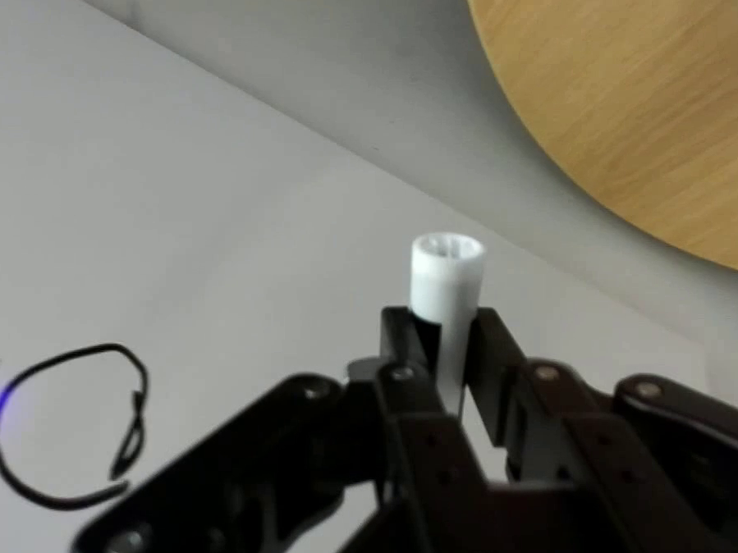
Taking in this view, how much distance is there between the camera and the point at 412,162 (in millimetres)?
573

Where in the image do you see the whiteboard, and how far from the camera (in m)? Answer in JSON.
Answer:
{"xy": [226, 173], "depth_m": 0.420}

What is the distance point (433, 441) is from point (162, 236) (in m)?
0.30

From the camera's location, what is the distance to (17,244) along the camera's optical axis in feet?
1.05

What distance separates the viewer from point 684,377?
0.50 metres

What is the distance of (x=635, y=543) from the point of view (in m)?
0.08

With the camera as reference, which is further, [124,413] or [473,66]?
[473,66]

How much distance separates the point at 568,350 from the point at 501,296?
6.3cm

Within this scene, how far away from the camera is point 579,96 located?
0.54 metres

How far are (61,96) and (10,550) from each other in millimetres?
291

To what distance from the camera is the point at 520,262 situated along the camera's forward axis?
49.8cm

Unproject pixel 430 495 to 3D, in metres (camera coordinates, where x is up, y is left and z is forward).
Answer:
(-0.031, -0.009, 0.085)

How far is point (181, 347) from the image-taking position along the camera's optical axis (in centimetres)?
32.6

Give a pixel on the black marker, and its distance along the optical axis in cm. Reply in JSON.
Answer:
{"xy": [446, 277], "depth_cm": 15.6}

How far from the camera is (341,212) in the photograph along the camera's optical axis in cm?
44.6

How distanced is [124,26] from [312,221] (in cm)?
22.6

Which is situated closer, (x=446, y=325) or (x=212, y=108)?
(x=446, y=325)

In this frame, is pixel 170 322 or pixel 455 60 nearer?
pixel 170 322

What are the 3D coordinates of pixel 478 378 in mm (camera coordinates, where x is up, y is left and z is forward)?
(-26, -27, 154)
